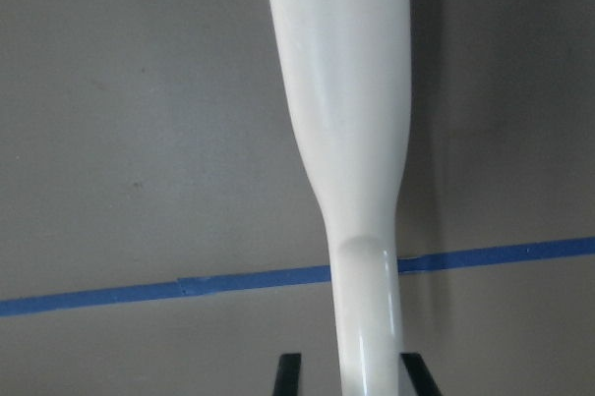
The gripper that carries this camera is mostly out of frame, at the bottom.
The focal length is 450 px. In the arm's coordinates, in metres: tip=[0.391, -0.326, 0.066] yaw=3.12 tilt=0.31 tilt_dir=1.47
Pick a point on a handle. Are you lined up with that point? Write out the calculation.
Handle: pixel (343, 128)
Spot straight below the gripper: (351, 383)
Gap right in the image ~ -0.004 m
Gap up in the image ~ 0.089 m
Image right, in the arm's axes = (cos(yaw), sin(yaw)) = (cos(3.12), sin(3.12)) = (-1.000, 0.022)
Image up, in the arm's axes = (-sin(yaw), cos(yaw)) = (-0.022, -1.000)
Move = gap right * image right + gap up * image up = -0.004 * (-1.000, 0.022) + 0.089 * (-0.022, -1.000) = (0.002, -0.089) m
New position = tip + move = (0.391, -0.326) + (0.002, -0.089) = (0.393, -0.415) m
Length of the move = sqrt(0.002**2 + (-0.089)**2) = 0.089 m
Lined up (within 0.02 m)? 0.089 >= 0.02, so no
